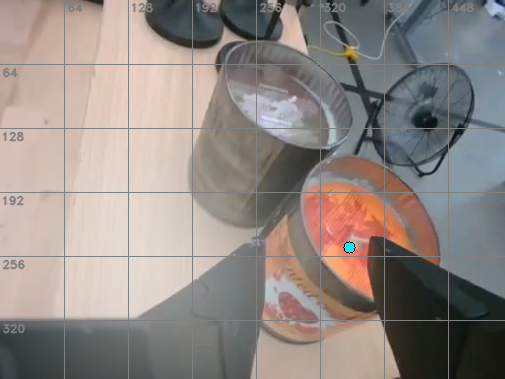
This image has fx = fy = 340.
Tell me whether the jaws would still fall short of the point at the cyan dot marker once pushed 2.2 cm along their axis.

yes

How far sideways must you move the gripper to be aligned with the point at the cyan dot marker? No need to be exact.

That's 2 cm right.

